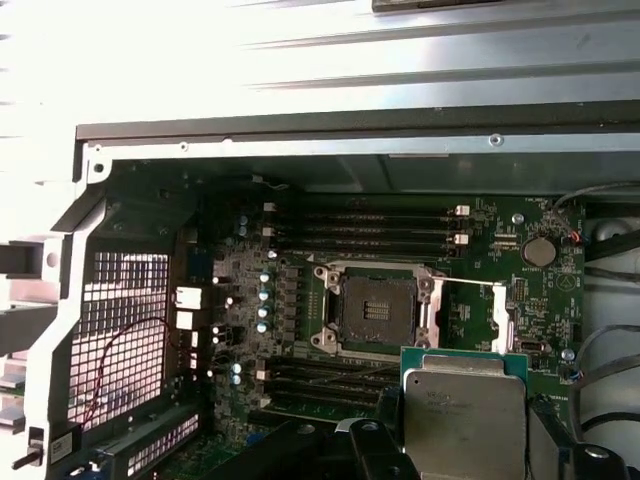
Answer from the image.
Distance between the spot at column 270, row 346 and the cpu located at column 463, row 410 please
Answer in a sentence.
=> Going straight from the spot at column 270, row 346 to the cpu located at column 463, row 410 covers 20.7 cm.
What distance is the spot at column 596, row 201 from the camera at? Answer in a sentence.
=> The spot at column 596, row 201 lies at roughly 29.2 cm from the camera.
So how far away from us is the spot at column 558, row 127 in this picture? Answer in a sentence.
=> From the viewpoint of this photo, the spot at column 558, row 127 is 14.8 cm away.
